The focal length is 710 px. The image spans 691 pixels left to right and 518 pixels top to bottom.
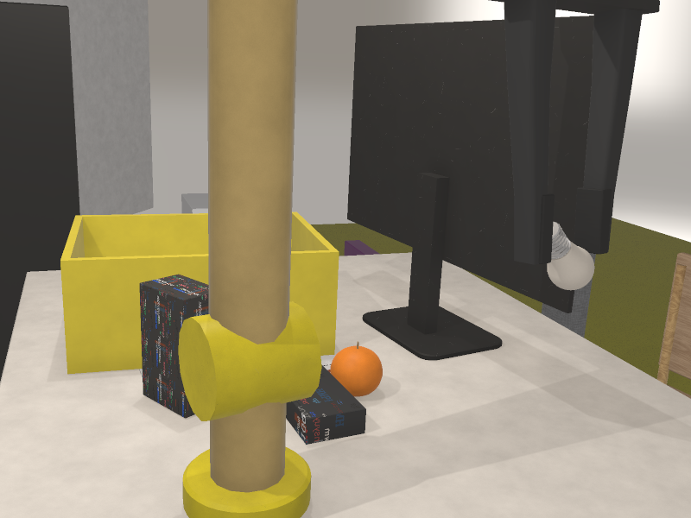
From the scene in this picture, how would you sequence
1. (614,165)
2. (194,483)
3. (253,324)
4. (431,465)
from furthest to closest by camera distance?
(431,465)
(194,483)
(253,324)
(614,165)

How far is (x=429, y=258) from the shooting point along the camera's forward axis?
1.19m

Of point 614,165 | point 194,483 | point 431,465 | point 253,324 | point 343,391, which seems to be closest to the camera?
point 614,165

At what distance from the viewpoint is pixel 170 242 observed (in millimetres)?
1309

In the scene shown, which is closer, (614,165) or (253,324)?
(614,165)

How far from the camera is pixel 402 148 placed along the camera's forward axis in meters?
1.28

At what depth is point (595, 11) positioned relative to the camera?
1.165 ft

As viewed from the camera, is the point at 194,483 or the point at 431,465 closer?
the point at 194,483

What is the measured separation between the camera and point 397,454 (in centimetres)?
86.1

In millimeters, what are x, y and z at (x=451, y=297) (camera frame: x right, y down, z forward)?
(216, 79, 1460)

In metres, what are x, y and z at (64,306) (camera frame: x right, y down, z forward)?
(-0.395, 0.066, 1.003)

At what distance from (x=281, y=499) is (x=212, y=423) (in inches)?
3.96

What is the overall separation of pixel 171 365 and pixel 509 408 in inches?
18.20

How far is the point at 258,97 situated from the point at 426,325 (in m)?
0.69

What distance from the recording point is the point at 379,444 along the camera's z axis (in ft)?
2.90

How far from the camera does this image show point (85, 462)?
815mm

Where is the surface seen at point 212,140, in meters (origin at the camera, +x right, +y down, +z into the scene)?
(-0.119, -0.106, 0.636)

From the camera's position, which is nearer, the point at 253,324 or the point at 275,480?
the point at 253,324

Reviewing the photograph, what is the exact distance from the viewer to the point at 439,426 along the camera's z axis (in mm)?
934

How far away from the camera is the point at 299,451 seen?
85.7 centimetres

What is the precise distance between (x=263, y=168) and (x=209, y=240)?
9.4 cm

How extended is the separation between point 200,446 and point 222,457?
0.526ft

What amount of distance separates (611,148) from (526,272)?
2.243ft
